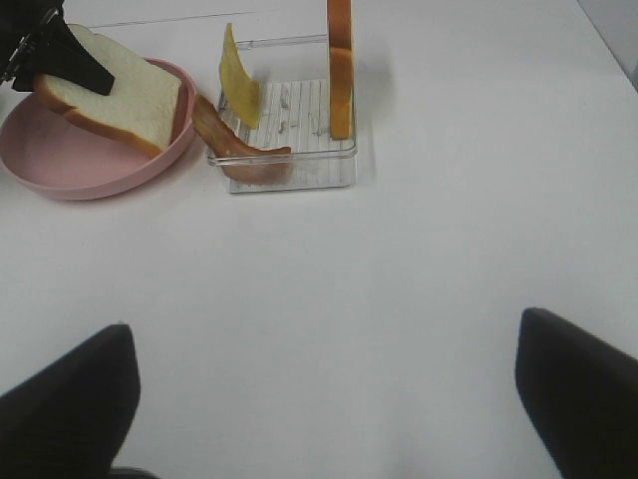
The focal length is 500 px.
Between the point at 578,215 and the point at 444,374, the lens is nearest to the point at 444,374.
Of the point at 380,201 and the point at 284,66, the shallower in depth is the point at 380,201.
distance from the point at 444,374 to the point at 578,215 is roughly 19 centimeters
Seen from the camera, the point at 500,463 lies at a depth of 31 centimeters.
In this image, the depth of the point at 608,208 is roughly 42 centimeters.
The distance from the camera to the point at 420,324 comes out to 37 centimeters.
The straight-line distance between the point at 420,324 and the point at 608,208 is 19 centimeters.
Taking depth into account, the point at 500,463 and the point at 380,201 are 23 centimeters apart.
